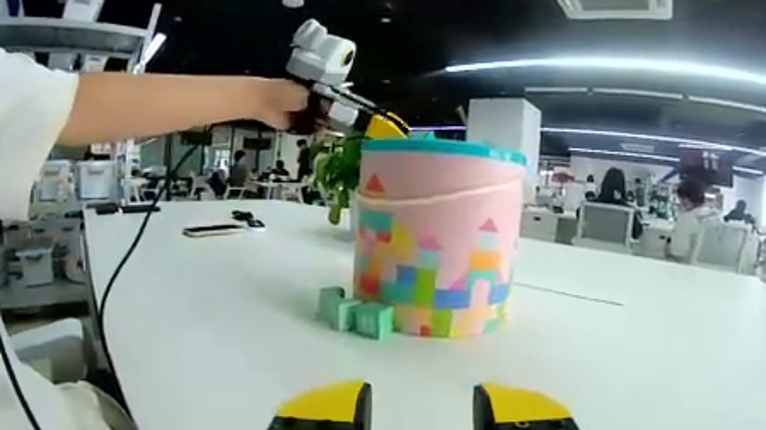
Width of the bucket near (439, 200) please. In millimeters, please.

Maybe 173 mm.

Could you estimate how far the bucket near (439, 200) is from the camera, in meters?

The depth is 0.35 m.

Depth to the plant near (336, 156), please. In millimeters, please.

The camera is 838 mm from the plant near (336, 156).

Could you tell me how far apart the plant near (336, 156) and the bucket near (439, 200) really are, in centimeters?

That's roughly 55 cm.

